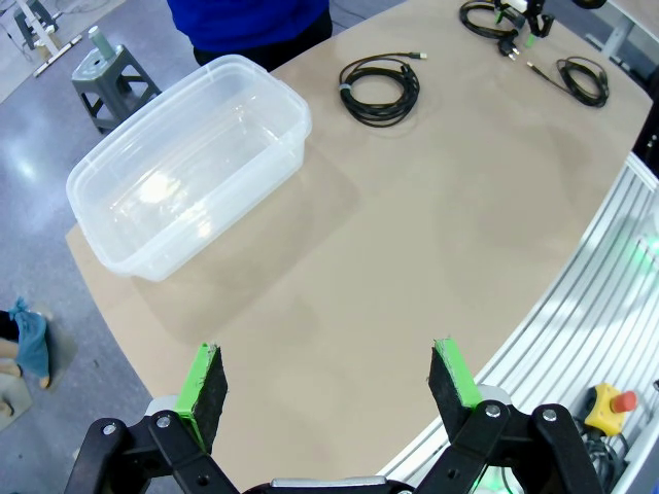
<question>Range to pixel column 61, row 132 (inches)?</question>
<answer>It's roughly 71.4 in from the lens.</answer>
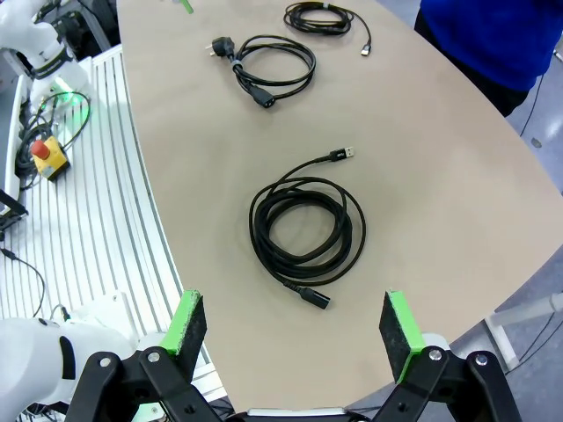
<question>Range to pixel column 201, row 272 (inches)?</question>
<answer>It's roughly 15.1 in from the lens.</answer>
